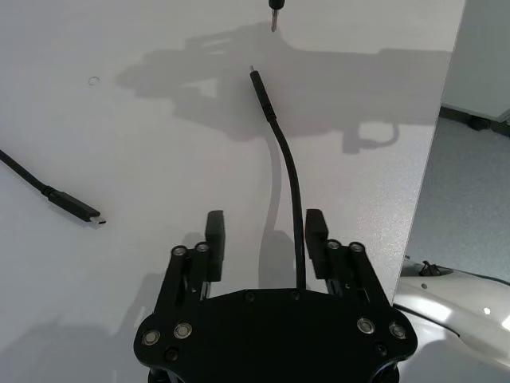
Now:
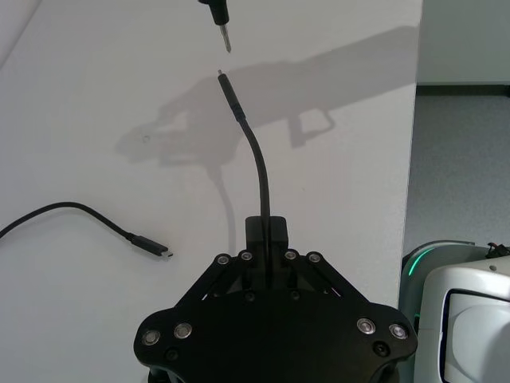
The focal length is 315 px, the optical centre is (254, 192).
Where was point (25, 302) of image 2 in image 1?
out of view
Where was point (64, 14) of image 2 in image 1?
out of view
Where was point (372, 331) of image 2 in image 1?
on the gripper
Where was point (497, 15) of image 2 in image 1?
[485, 48]
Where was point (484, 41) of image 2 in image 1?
[467, 69]
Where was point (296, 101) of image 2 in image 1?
[307, 80]
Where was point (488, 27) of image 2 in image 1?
[474, 57]
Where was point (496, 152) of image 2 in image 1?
[447, 177]
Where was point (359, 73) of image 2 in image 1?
[383, 67]
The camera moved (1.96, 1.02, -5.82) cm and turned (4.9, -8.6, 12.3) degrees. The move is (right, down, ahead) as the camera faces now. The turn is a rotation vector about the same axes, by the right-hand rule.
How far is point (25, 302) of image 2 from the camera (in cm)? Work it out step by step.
In image 1: out of view, so can't triangulate
Depth ≈ 23.5 cm
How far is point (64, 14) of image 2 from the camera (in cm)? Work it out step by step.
In image 1: out of view, so can't triangulate
Depth ≈ 42.0 cm
